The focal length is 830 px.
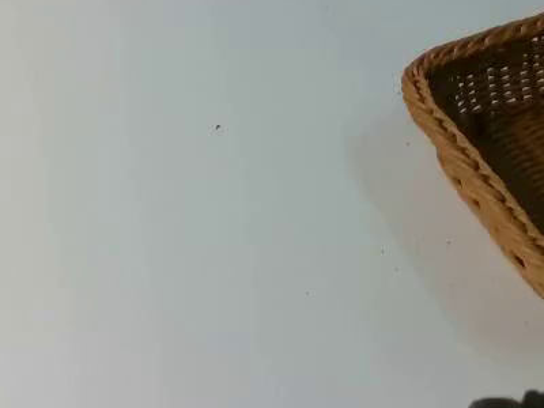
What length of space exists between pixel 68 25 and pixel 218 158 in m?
0.208

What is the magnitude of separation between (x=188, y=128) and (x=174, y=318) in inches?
6.29

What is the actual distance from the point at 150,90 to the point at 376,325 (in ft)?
0.840

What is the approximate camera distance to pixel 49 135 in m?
0.581

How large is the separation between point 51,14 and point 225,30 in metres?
0.151

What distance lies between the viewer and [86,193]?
1.769 ft

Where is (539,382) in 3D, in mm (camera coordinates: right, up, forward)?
(134, -90, 434)

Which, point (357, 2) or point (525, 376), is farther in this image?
point (357, 2)

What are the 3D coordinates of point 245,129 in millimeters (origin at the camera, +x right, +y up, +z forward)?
(-18, 51, 572)

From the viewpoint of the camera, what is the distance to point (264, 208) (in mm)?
522

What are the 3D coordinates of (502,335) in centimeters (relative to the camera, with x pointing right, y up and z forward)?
(12.2, -7.0, 45.4)

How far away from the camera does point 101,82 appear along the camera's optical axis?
618 millimetres

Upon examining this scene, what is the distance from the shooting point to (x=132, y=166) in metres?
0.555

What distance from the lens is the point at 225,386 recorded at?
0.441 metres

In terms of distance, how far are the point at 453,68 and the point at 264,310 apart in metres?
0.188

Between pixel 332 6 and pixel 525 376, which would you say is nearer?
pixel 525 376

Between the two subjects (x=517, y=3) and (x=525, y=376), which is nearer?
(x=525, y=376)

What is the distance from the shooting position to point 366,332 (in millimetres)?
459

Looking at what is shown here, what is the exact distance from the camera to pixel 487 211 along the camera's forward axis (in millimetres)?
452

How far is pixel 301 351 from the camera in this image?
45.3 cm

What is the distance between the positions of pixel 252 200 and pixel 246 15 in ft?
0.653
